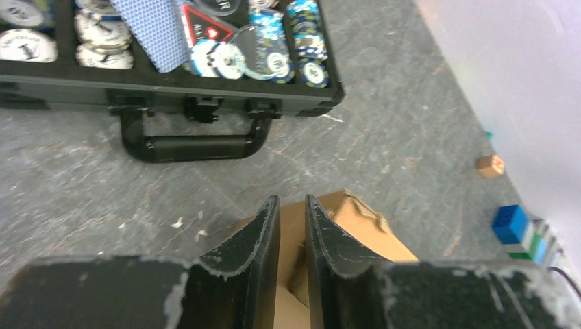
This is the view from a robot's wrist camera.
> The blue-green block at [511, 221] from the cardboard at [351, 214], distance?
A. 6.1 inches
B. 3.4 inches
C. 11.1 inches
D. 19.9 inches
D
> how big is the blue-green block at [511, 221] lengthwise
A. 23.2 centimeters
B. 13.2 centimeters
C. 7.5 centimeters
C
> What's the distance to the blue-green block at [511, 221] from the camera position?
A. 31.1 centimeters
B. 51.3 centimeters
B
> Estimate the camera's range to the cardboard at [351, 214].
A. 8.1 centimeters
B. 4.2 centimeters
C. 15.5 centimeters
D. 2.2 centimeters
C
